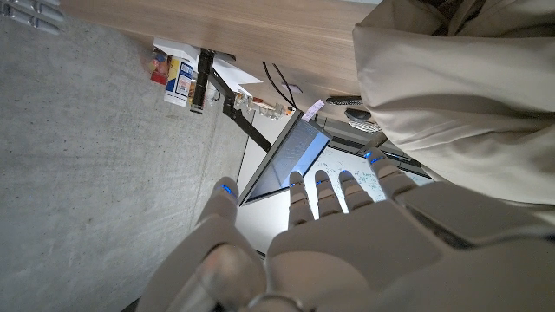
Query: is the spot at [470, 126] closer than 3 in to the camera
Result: No.
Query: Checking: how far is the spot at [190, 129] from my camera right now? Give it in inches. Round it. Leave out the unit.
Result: 57
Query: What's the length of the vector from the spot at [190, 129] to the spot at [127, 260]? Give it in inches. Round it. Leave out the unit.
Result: 35
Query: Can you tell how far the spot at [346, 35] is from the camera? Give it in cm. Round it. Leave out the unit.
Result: 34
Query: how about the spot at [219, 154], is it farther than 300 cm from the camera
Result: No.
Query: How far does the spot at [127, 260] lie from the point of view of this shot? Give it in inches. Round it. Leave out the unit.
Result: 49
